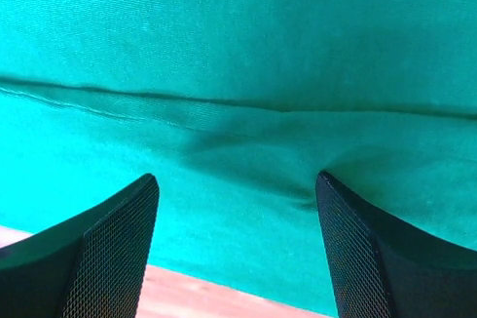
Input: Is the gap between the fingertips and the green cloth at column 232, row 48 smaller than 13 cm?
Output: yes
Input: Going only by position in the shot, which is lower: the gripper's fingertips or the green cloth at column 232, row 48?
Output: the gripper's fingertips
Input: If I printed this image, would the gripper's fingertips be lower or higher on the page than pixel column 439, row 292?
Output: higher
